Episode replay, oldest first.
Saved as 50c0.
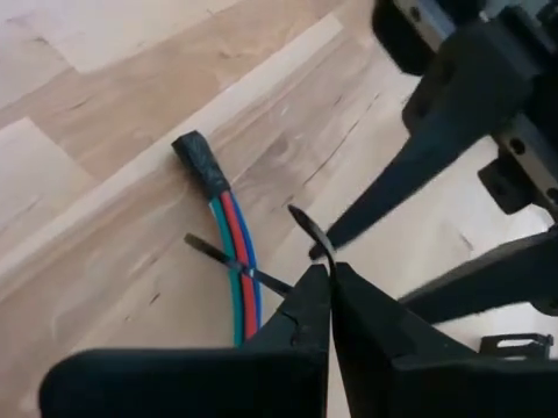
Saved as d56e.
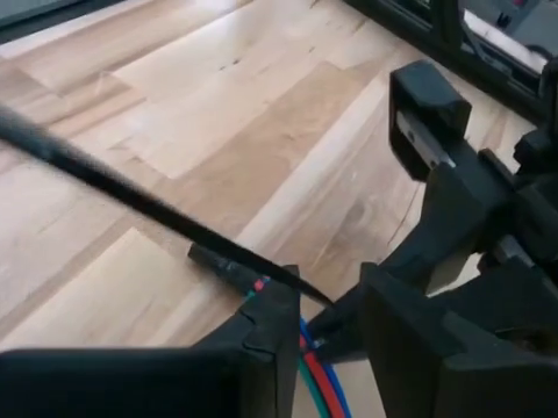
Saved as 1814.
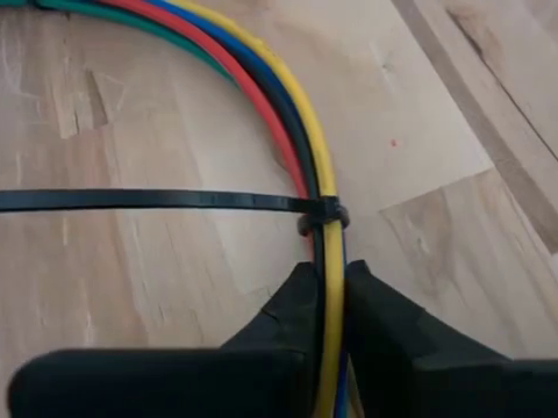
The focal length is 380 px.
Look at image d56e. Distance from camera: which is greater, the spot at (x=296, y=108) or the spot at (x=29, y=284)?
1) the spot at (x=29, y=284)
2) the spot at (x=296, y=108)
2) the spot at (x=296, y=108)
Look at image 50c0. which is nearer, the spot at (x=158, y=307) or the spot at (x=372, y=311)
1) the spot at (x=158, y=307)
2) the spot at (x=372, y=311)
2) the spot at (x=372, y=311)
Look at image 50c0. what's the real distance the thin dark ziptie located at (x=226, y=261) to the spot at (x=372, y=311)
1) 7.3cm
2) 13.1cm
2) 13.1cm
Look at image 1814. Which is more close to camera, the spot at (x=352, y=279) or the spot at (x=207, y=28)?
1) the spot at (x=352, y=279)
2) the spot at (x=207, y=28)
1) the spot at (x=352, y=279)
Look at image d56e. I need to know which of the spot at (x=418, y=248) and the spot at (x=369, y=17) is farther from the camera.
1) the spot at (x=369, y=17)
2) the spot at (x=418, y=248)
1) the spot at (x=369, y=17)
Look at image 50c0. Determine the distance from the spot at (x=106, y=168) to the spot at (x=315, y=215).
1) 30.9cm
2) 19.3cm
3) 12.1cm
3) 12.1cm
